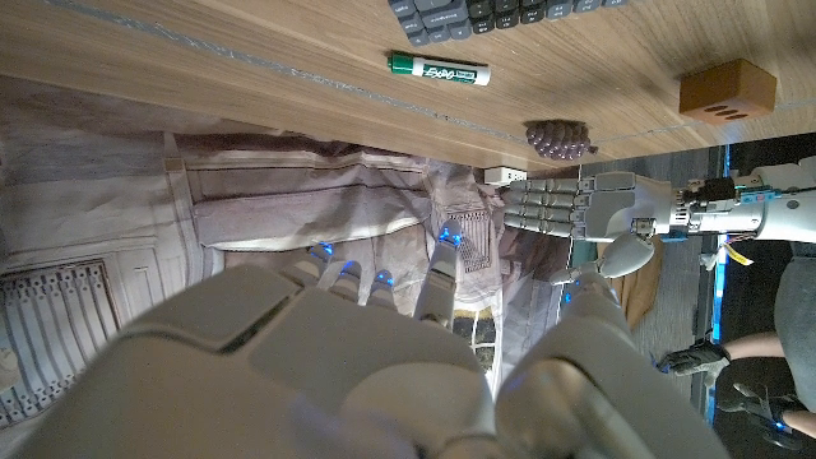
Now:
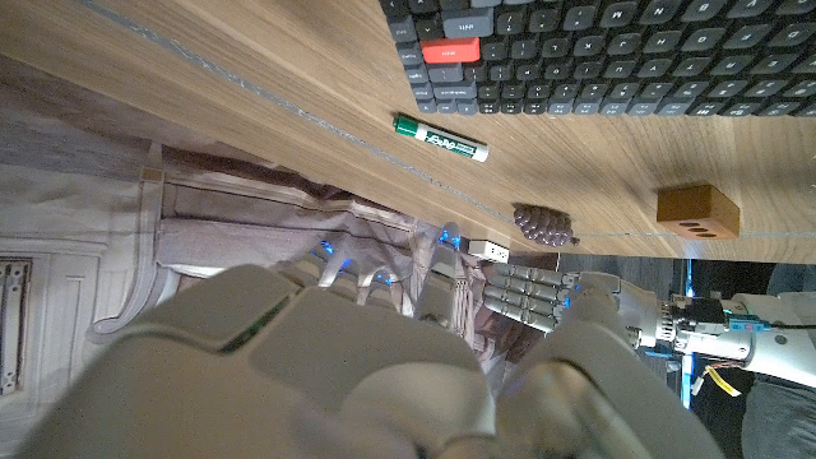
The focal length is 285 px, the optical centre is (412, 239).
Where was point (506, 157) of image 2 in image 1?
[511, 74]
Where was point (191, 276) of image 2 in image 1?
[233, 250]
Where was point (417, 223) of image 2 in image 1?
[429, 163]
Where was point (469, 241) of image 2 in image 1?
[484, 170]
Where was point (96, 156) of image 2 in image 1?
[121, 157]
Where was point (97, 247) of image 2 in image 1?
[149, 240]
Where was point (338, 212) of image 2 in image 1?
[350, 166]
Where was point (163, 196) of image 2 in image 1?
[189, 183]
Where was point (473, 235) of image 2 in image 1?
[487, 163]
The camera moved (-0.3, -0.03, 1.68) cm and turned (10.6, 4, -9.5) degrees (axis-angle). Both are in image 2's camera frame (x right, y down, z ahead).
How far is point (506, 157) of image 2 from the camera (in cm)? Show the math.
Same point in image 1: (511, 74)
Lens distortion: small, but non-square pixels can throw off triangulation
Depth by eye ≈ 37.3 cm
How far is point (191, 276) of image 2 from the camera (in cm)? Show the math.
Same point in image 1: (233, 250)
Lens distortion: small
Without the rotation = (233, 250) rotated by (-10.6, -4, 9.5) degrees = (197, 272)
Parallax in x = 197 − 191 = 6 px, too small to triangulate
Depth by eye ≈ 49.0 cm
